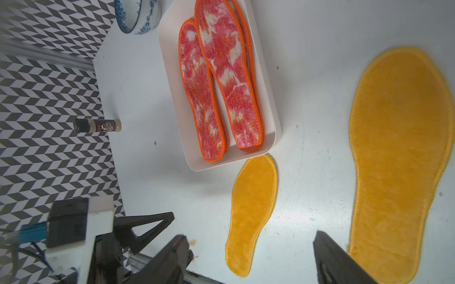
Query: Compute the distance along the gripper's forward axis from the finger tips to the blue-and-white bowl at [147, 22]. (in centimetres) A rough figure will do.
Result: Approximately 36 centimetres.
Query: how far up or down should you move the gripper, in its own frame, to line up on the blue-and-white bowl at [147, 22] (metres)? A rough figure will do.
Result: Up 0.16 metres.
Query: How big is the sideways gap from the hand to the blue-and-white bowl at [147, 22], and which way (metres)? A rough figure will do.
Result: Left 0.20 metres.
